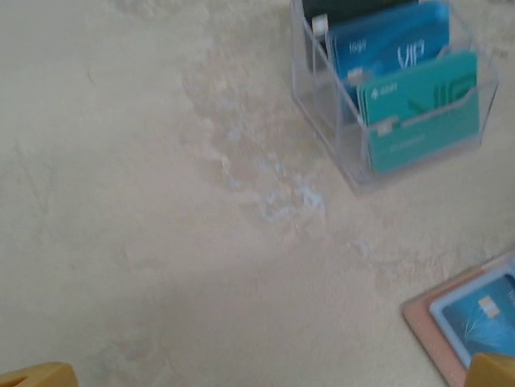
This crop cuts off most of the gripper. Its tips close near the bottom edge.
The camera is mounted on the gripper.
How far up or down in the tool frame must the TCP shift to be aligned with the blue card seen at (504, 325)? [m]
down by 0.07 metres

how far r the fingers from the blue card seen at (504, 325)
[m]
approx. 0.18 metres

